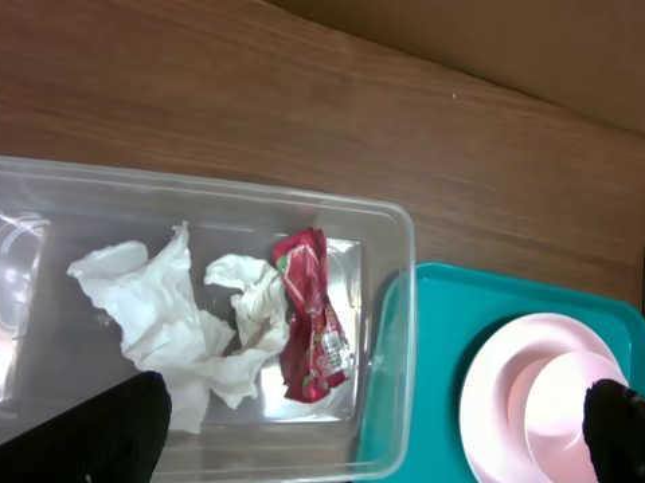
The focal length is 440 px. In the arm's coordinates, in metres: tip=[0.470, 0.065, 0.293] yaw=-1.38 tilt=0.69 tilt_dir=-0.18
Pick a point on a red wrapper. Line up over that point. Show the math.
Red wrapper: at (316, 353)
Where the gripper would land: (284, 341)
Offset right in the picture ≈ 0.026 m
Offset up in the picture ≈ -0.010 m
Picture right, in the arm's axes = (cos(yaw), sin(yaw)) = (cos(-1.38), sin(-1.38)) = (0.190, -0.982)
Picture up, in the arm's axes = (-sin(yaw), cos(yaw)) = (0.982, 0.190)
Move = offset right * picture right + offset up * picture up = 0.026 * (0.190, -0.982) + (-0.010) * (0.982, 0.190) = (-0.005, -0.027) m
New position = tip + move = (0.470, 0.065) + (-0.005, -0.027) = (0.465, 0.038) m
Length of the move = sqrt((-0.005)^2 + (-0.027)^2) = 0.027 m
Lined up before the move (within 0.02 m)? 0.027 >= 0.02, so no
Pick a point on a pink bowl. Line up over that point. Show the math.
Pink bowl: at (573, 370)
Where the gripper would land: (284, 341)
Offset right in the picture ≈ 0.262 m
Offset up in the picture ≈ -0.029 m
Picture right, in the arm's axes = (cos(yaw), sin(yaw)) = (cos(-1.38), sin(-1.38)) = (0.190, -0.982)
Picture up, in the arm's axes = (-sin(yaw), cos(yaw)) = (0.982, 0.190)
Move = offset right * picture right + offset up * picture up = 0.262 * (0.190, -0.982) + (-0.029) * (0.982, 0.190) = (0.021, -0.263) m
New position = tip + move = (0.470, 0.065) + (0.021, -0.263) = (0.491, -0.198) m
Length of the move = sqrt(0.021^2 + (-0.263)^2) = 0.264 m
Lined up before the move (within 0.02 m)? 0.264 >= 0.02, so no
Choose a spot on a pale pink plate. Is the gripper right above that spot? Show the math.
Pale pink plate: at (540, 336)
Where the gripper would land: (284, 341)
Offset right in the picture ≈ 0.248 m
Offset up in the picture ≈ 0.002 m
Picture right, in the arm's axes = (cos(yaw), sin(yaw)) = (cos(-1.38), sin(-1.38)) = (0.190, -0.982)
Picture up, in the arm's axes = (-sin(yaw), cos(yaw)) = (0.982, 0.190)
Move = offset right * picture right + offset up * picture up = 0.248 * (0.190, -0.982) + 0.002 * (0.982, 0.190) = (0.049, -0.243) m
New position = tip + move = (0.470, 0.065) + (0.049, -0.243) = (0.519, -0.178) m
Length of the move = sqrt(0.049^2 + (-0.243)^2) = 0.248 m
Lined up (within 0.02 m)? 0.248 >= 0.02, so no
